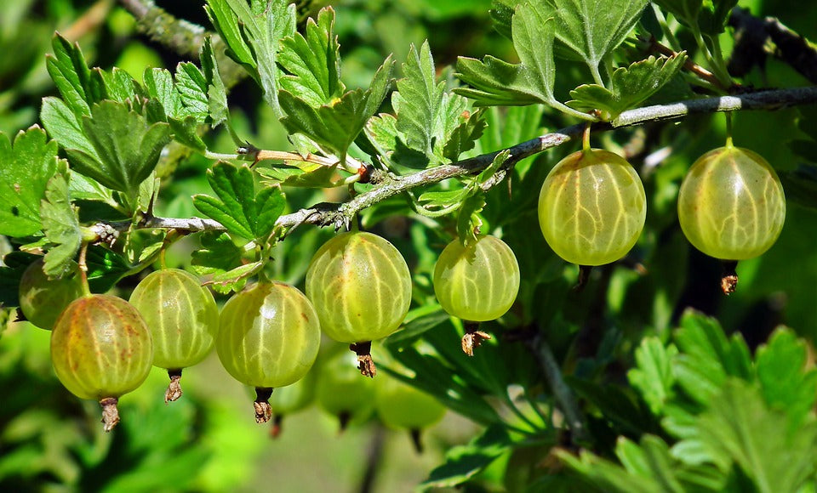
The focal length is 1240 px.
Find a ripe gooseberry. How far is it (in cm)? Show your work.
Pixel: (359, 291)
Edge pixels: (352, 233), (369, 376)
Size in the image = √((369 − 352)² + (376 − 233)²) = 144 px
Actual size ≈ 2.5 cm
Distance = focal length × actual size / size in the image = 1240 × 2.5 / 144 = 21.5 cm
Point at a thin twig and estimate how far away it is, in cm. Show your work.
Pixel: (559, 388)
Edge pixels: (535, 337), (585, 440)
Size in the image = √((585 − 535)² + (440 − 337)²) = 114 px
Actual size ≈ 2.6 cm
Distance = focal length × actual size / size in the image = 1240 × 2.6 / 114 = 28.3 cm
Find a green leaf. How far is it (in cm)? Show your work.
Pixel: (627, 86)
Edge pixels: (571, 107), (686, 59)
Size in the image = √((686 − 571)² + (107 − 59)²) = 125 px
Actual size ≈ 2.1 cm
Distance = focal length × actual size / size in the image = 1240 × 2.1 / 125 = 20.8 cm
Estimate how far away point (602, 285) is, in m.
0.352
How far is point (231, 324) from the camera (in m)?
0.216
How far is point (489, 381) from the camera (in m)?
0.287
